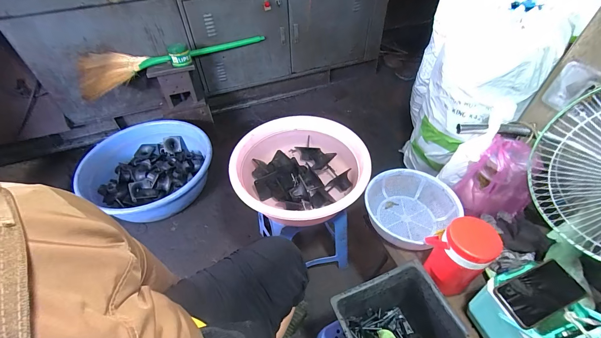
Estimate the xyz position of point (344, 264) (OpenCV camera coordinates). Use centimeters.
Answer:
(19.2, 41.8, 123.5)

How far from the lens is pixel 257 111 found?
2.032 metres

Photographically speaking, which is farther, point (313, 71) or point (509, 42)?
point (313, 71)

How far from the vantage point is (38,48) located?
1.439 m

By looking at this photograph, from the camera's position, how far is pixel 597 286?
72.1 centimetres

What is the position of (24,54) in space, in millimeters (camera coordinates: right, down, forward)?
(-1426, -590, 1459)

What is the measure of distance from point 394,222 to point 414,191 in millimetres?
137

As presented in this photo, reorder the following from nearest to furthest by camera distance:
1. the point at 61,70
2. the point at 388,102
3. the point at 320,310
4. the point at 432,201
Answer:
the point at 432,201, the point at 320,310, the point at 61,70, the point at 388,102

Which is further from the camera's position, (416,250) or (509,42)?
(509,42)

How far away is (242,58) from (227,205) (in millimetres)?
919

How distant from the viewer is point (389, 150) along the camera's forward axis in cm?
189.1

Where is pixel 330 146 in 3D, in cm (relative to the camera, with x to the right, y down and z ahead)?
(10.2, -7.8, 97.8)

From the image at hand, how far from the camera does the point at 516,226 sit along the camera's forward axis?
771 mm

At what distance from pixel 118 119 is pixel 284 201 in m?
1.487

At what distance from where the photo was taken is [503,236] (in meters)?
0.754

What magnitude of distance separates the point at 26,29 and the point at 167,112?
71.0 centimetres

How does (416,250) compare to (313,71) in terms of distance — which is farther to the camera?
(313,71)

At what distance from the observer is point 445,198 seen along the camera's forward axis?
2.855 ft

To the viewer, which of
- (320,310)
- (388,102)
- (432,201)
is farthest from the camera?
(388,102)

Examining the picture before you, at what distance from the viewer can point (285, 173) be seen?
90.6cm

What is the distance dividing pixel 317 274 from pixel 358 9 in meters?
1.676

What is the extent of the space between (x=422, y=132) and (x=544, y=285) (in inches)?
29.01

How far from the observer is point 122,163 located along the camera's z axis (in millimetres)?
1571
